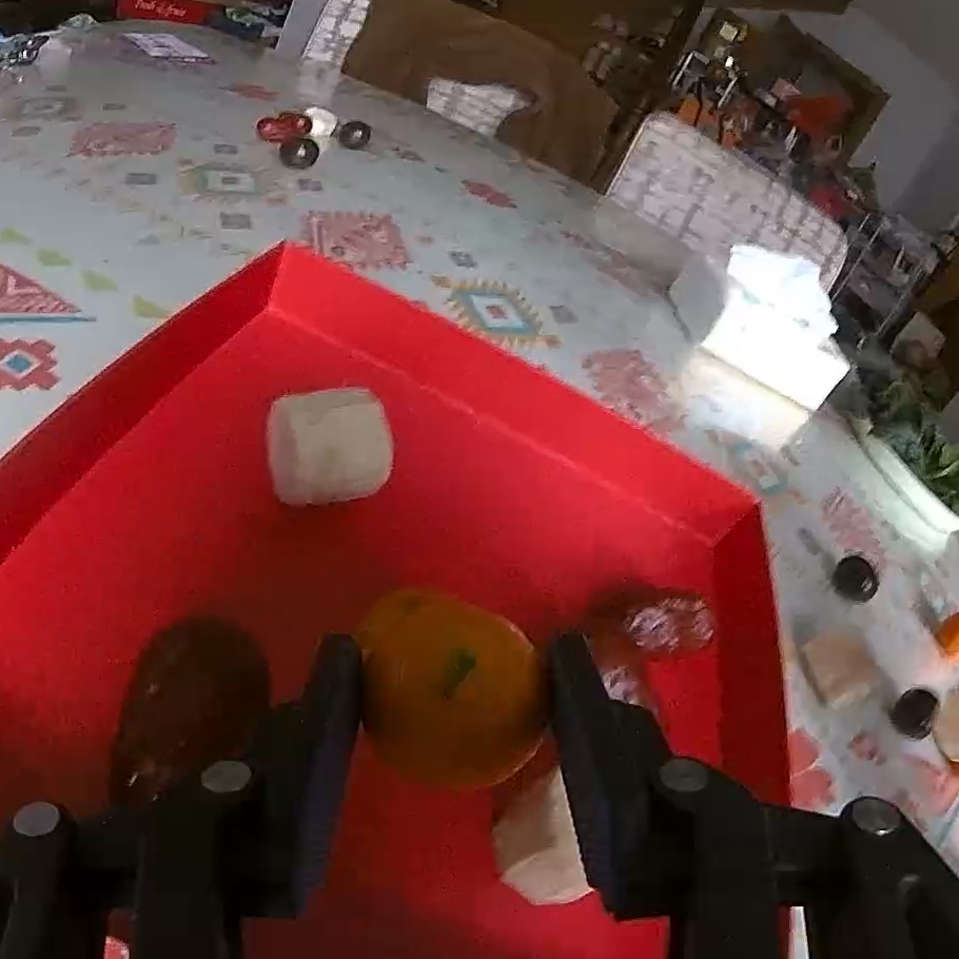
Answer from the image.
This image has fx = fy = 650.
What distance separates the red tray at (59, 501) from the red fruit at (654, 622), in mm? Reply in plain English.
The direct distance between the red tray at (59, 501) and the red fruit at (654, 622) works out to 189 mm.
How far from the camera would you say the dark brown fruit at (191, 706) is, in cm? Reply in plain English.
The dark brown fruit at (191, 706) lies at roughly 12.0 cm from the camera.
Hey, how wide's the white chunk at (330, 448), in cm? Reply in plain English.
For the white chunk at (330, 448), the width is 3.8 cm.
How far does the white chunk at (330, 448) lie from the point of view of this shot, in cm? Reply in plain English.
The white chunk at (330, 448) is at a depth of 18.5 cm.
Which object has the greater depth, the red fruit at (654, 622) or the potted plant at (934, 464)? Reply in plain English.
When the red fruit at (654, 622) and the potted plant at (934, 464) are compared by camera distance, the farther is the potted plant.
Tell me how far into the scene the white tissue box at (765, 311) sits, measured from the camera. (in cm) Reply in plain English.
The z-distance from the camera to the white tissue box at (765, 311) is 43.0 cm.
